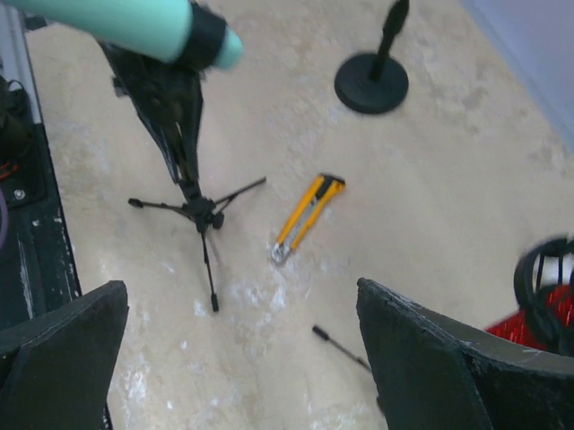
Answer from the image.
Q1. Lateral offset, tool tip to the red glitter microphone (cm)? Return JSON. Use signs: + is right.
A1. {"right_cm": 17.6}

Q2. What is the distance between the camera and the red glitter microphone (cm)? Return JSON.
A2. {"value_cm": 21.0}

